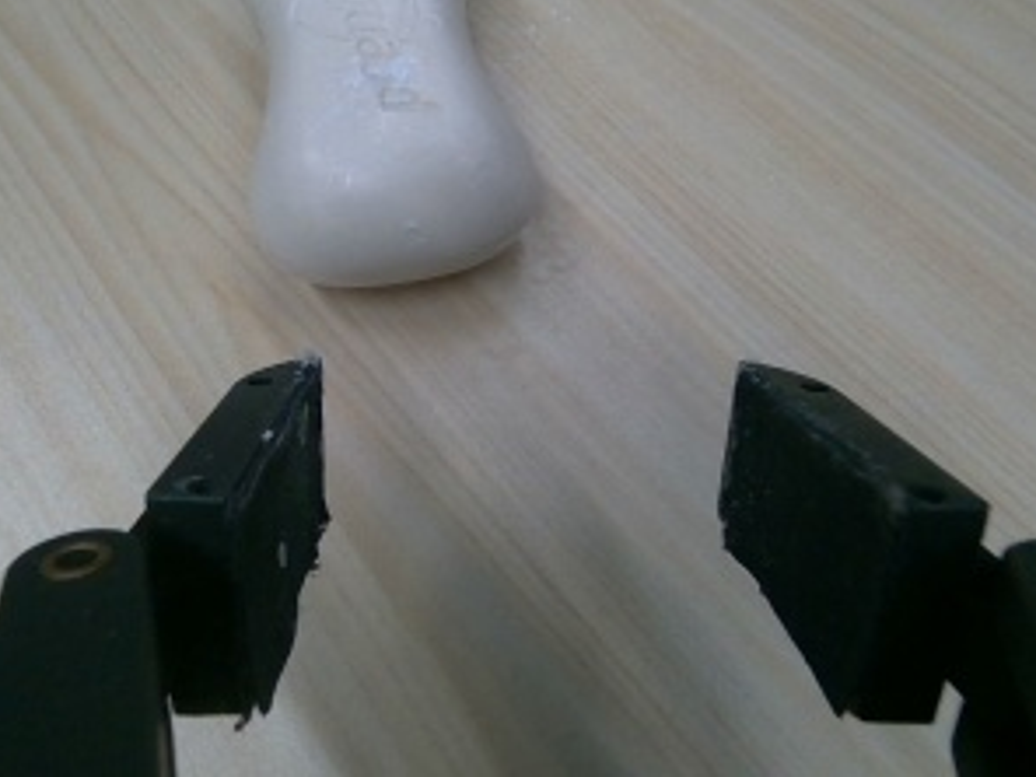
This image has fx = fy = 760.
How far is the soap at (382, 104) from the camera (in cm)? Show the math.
Physical size ≈ 4.2 cm
Opposite edges: (262, 116), (496, 94)
Size in the image = √((496 − 262)² + (116 − 94)²) = 235 px
Distance = focal length × physical size ÷ size in the image = 760 × 4.2 ÷ 235 = 13.6 cm
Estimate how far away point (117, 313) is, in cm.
14.8
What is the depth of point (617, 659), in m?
0.127
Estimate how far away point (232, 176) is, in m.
0.159
